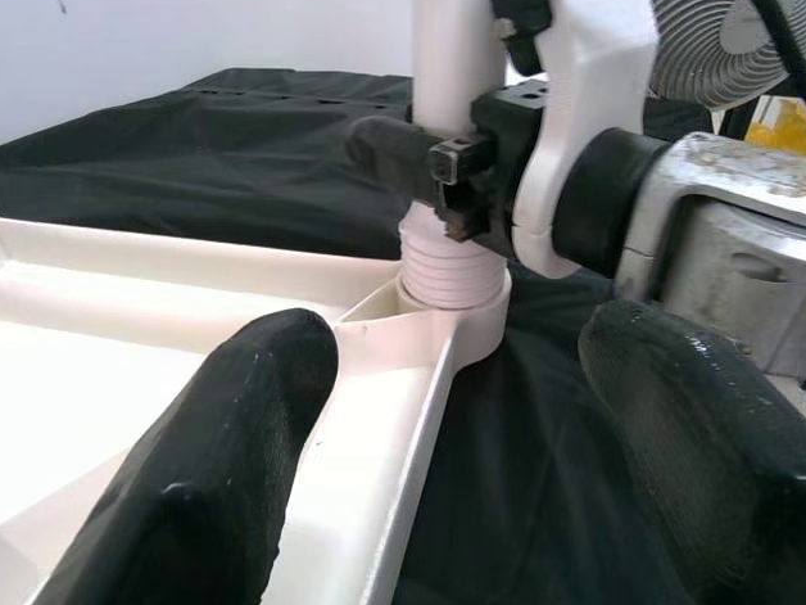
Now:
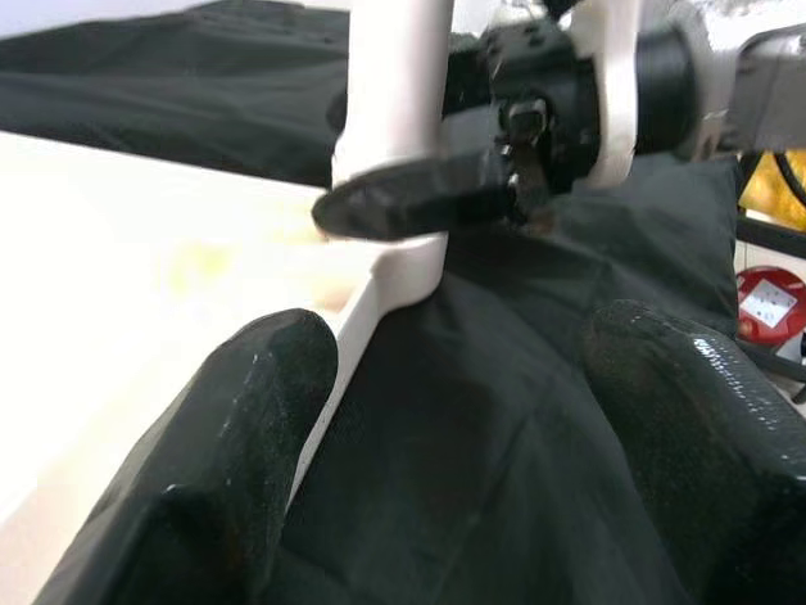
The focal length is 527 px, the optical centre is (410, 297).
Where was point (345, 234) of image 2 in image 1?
moved
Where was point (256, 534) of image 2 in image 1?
on the gripper
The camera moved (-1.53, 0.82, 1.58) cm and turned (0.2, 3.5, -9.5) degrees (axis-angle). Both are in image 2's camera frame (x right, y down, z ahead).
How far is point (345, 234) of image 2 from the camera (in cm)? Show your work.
Same point in image 1: it moved, so can't triangulate
Depth by eye: about 18.9 cm
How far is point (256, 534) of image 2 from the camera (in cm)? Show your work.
Same point in image 1: it moves with the camera, so can't triangulate
Depth by eye: about 6.6 cm
